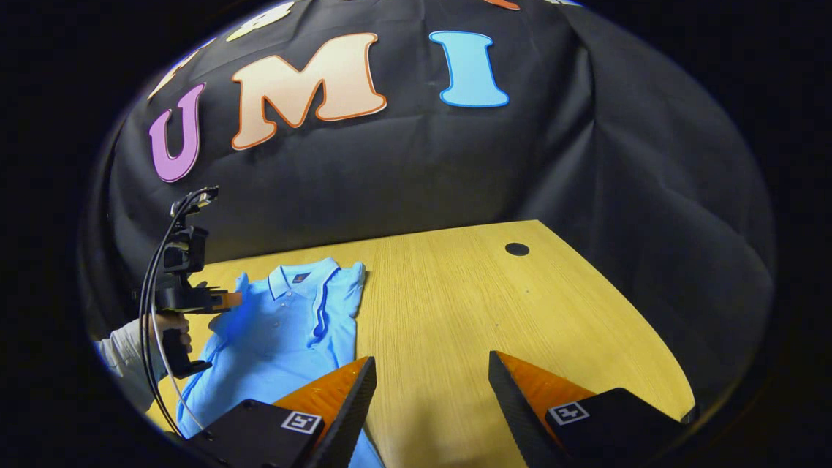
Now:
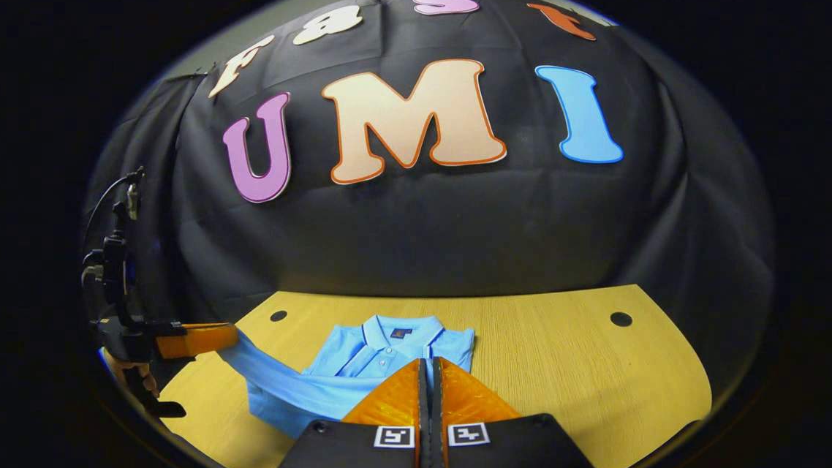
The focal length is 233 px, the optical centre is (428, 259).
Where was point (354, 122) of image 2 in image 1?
[254, 96]
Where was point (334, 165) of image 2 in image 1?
[234, 135]
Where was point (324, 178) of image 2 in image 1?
[227, 147]
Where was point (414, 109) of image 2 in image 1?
[306, 78]
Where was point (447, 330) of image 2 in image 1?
[342, 269]
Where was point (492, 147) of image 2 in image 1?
[373, 101]
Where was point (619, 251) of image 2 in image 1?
[514, 188]
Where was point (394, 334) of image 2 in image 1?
[295, 280]
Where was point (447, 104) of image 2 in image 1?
[335, 71]
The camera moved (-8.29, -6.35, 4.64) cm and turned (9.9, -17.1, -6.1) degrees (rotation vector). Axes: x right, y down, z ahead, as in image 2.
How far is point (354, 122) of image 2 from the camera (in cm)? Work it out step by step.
Match in image 1: (254, 96)
Lens distortion: too large to triangulate
Depth ≈ 38.4 cm
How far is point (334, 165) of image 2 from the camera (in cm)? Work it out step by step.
Match in image 1: (234, 135)
Lens distortion: too large to triangulate
Depth ≈ 42.8 cm
